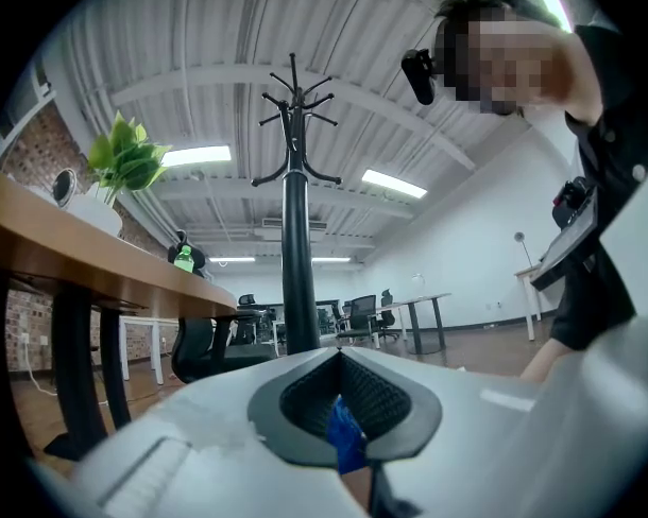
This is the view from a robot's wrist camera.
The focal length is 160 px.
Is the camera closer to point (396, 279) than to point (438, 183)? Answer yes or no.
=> No
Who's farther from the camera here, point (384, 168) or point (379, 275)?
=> Point (379, 275)
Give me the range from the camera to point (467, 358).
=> 1.11 m
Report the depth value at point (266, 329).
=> 4.82 m
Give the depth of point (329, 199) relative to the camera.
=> 2.77 m
